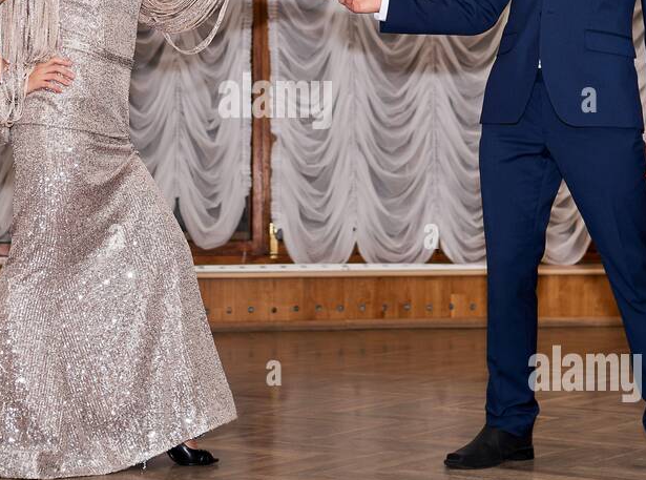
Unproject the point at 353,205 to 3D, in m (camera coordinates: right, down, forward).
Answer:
(0.15, -0.18, 7.24)

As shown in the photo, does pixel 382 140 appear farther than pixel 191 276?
Yes

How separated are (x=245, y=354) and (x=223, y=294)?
0.86m

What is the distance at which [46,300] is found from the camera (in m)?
3.56

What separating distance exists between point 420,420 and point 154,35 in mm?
3315

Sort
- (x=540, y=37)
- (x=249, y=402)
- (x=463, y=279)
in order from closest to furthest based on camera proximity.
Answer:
1. (x=540, y=37)
2. (x=249, y=402)
3. (x=463, y=279)

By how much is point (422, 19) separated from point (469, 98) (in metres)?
3.65

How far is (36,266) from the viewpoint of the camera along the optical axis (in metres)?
3.58

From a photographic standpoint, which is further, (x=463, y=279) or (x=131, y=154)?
(x=463, y=279)

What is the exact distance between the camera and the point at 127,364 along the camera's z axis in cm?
357

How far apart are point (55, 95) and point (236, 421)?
126 centimetres

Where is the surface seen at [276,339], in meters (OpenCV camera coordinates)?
(-0.21, 0.45, 6.56)

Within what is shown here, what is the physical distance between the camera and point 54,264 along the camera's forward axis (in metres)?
3.58

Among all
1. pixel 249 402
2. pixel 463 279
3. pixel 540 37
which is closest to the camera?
pixel 540 37

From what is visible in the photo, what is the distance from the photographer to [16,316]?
3.54 metres

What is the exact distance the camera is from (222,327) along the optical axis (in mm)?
6848

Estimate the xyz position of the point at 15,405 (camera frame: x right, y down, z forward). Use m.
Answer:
(-0.75, 0.40, 3.50)

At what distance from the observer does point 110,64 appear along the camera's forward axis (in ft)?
12.1

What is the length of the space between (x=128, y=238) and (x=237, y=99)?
3656 millimetres

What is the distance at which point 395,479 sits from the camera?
3445 mm

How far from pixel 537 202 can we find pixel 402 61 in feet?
12.6

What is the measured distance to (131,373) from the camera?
3569mm
